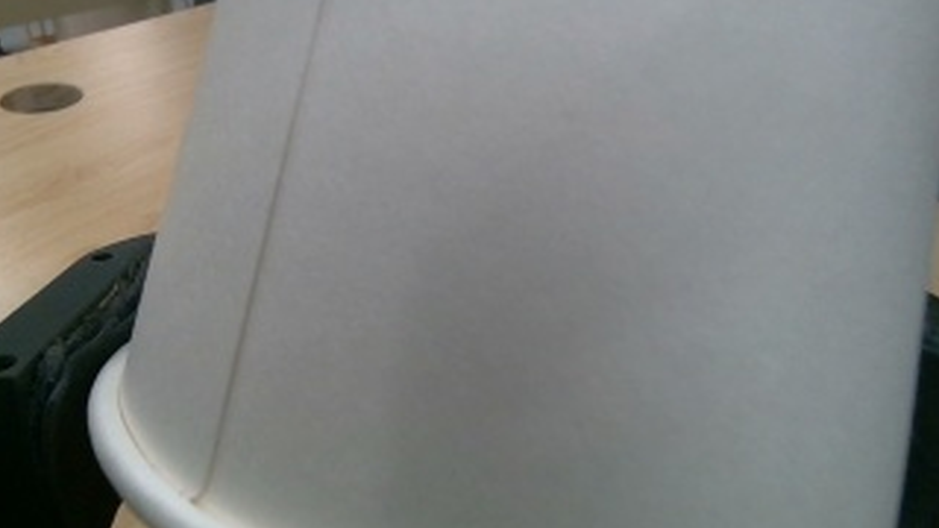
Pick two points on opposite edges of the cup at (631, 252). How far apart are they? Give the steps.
Physical size ~ 7.2 cm
Edge pixels: (154, 252), (928, 252)
Apparent size = 928 - 154 = 774 px
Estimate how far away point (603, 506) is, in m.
0.048
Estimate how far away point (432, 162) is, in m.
0.050
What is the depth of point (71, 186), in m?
0.325
